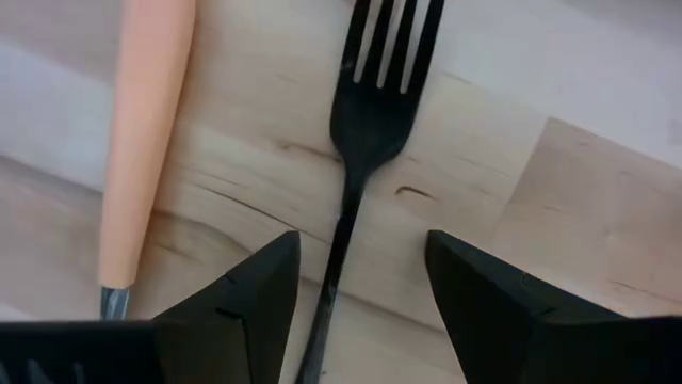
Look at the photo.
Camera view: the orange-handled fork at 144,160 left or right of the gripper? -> Left, that's it.
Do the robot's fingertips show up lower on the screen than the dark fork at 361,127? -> Yes.
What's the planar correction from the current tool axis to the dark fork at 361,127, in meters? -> Go 0.004 m to the left and 0.036 m up.
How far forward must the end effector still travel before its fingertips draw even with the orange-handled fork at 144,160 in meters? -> About 0.006 m along the axis.
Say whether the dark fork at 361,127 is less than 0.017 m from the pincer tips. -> No.
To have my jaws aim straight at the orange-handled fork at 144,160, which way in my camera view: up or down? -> Direction: up.
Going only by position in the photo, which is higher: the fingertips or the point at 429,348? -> In the photo, the fingertips appear higher than the point at 429,348.
